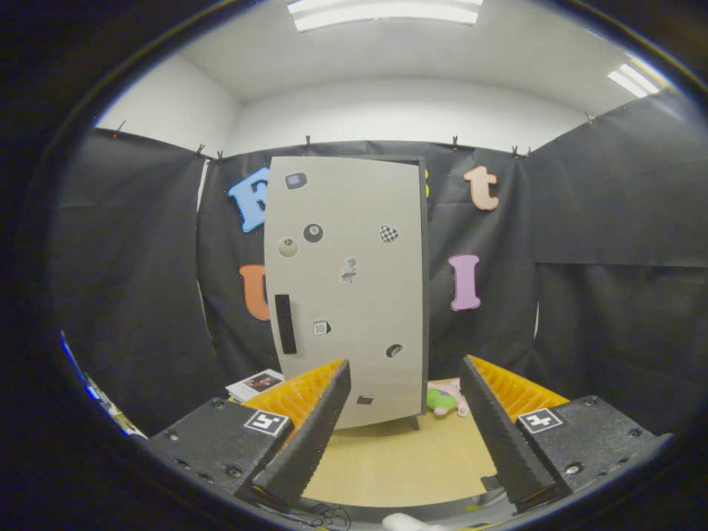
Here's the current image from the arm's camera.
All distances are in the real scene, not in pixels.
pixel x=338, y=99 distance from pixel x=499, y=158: 1.054 m
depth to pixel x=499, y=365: 0.946 m
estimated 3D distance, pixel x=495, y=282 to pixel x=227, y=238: 1.356 m
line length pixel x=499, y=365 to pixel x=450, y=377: 0.274 m
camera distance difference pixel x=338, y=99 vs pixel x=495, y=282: 0.149 m
